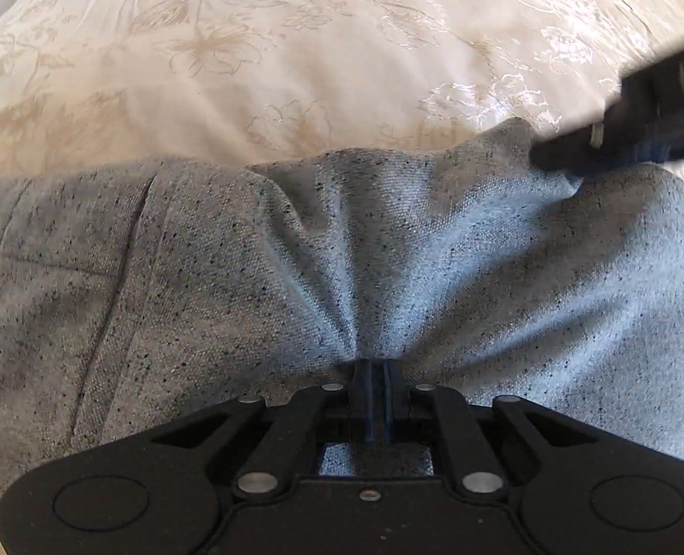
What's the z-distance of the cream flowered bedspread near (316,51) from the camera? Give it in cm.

about 25.1 centimeters

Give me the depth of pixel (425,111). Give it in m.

about 0.235 meters

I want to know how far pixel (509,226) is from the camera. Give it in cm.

about 18.0 centimeters

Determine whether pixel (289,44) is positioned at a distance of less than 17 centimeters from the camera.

no

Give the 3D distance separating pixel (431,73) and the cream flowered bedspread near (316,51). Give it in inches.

about 3.5 inches

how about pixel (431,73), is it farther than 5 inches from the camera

yes

